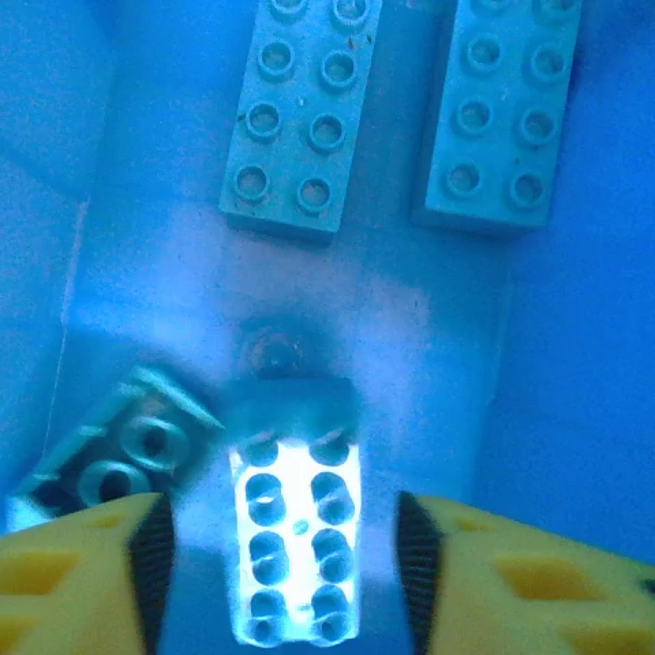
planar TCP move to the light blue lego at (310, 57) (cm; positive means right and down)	(0.5, -7.3)
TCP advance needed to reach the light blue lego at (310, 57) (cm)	8.6
